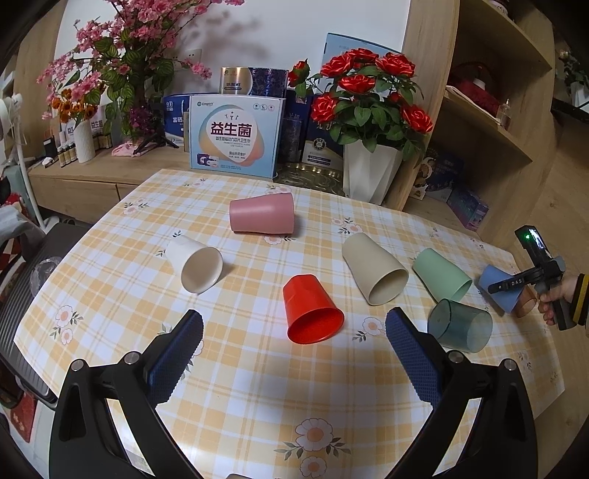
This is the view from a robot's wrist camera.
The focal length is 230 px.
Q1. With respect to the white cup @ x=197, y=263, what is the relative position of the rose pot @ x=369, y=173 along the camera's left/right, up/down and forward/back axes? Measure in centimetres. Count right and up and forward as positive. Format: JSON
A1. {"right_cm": 31.2, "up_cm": 20.3, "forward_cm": 26.3}

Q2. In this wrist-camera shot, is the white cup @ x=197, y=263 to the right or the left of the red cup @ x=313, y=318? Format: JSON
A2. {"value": "left"}

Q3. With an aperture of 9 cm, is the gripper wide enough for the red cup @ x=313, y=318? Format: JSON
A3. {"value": true}

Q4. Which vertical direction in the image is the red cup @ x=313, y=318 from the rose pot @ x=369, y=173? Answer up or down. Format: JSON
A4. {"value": "down"}

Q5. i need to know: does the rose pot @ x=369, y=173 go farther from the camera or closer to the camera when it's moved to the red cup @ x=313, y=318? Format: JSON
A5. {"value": "closer"}

